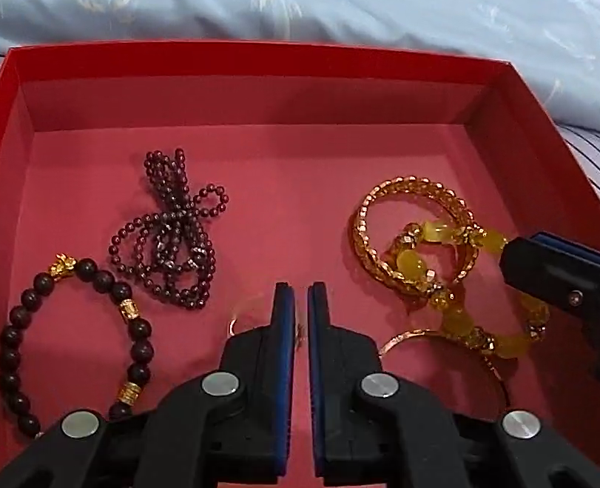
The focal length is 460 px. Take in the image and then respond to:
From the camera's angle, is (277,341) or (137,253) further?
(137,253)

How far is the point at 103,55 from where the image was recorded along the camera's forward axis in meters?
0.16

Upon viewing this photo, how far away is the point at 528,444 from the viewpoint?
63 millimetres

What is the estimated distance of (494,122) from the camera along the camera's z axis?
8.65 inches

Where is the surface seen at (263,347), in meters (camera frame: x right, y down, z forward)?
(-0.008, 0.022, 0.096)

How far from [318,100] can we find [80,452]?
17.7 cm

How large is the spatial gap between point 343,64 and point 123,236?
11.6 cm

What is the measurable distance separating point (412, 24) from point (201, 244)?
0.544 feet

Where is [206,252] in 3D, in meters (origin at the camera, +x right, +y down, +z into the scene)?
(-0.035, 0.004, 0.167)

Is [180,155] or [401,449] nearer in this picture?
[401,449]

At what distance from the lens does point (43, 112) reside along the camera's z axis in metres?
0.17

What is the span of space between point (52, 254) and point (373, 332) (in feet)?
0.41

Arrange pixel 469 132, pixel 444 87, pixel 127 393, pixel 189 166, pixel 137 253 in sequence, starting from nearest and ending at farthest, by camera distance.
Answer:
1. pixel 127 393
2. pixel 137 253
3. pixel 189 166
4. pixel 444 87
5. pixel 469 132

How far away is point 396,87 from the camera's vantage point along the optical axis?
0.20 meters

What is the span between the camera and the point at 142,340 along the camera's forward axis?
5.75 inches

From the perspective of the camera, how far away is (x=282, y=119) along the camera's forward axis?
0.678 ft

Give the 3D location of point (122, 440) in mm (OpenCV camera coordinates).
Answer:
(-32, 36, 73)

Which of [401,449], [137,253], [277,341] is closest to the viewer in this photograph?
[401,449]

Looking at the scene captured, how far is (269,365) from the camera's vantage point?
0.09 m

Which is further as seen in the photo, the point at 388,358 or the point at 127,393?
the point at 388,358

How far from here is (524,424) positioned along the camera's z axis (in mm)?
67

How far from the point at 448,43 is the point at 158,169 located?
169mm
